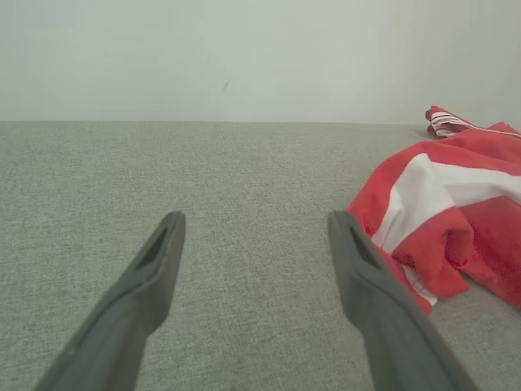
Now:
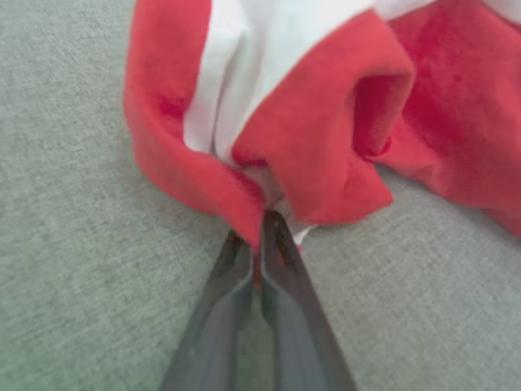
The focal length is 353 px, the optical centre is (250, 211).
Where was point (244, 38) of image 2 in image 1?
[400, 211]
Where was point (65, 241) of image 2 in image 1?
[316, 279]
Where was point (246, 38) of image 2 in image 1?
[401, 211]
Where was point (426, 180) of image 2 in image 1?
[491, 287]
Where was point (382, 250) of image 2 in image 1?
[460, 317]
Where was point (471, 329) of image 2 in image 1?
[511, 368]
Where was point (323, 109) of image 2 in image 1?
[432, 242]
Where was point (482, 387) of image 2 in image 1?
out of view
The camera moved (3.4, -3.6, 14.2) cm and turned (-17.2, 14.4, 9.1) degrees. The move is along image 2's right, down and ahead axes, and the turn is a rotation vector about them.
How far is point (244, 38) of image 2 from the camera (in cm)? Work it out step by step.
Match in image 1: (400, 211)
Lens distortion: small
Without the rotation = (400, 211) rotated by (17.2, -14.4, -9.1) degrees = (298, 89)
Shift in x = 298 − 244 = 54 px
Pixels from centre = 298 − 250 = 48 px
Depth = (focal length × move right − pixels from centre × move ahead) ÷ shift = (353 × 3.4 − 48 × 14.2) ÷ 54 = (1200.2 − 681.6) ÷ 54 = 518.6 ÷ 54 = 9.6 cm
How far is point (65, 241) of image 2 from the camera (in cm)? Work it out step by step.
Match in image 1: (316, 279)
Lens distortion: small
Without the rotation = (316, 279) rotated by (17.2, -14.4, -9.1) degrees = (227, 168)
Shift in x = 227 − 65 = 162 px
Pixels from centre = 227 − 250 = -23 px
Depth = (focal length × move right − pixels from centre × move ahead) ÷ shift = (353 × 3.4 − (-23) × 14.2) ÷ 162 = (1200.2 − (-326.6)) ÷ 162 = 1526.8 ÷ 162 = 9.4 cm
